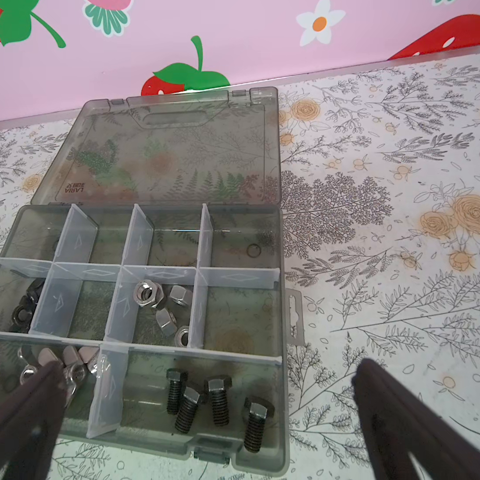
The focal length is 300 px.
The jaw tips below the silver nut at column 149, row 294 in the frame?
yes

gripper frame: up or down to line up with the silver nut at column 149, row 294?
down

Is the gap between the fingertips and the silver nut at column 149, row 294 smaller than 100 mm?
no

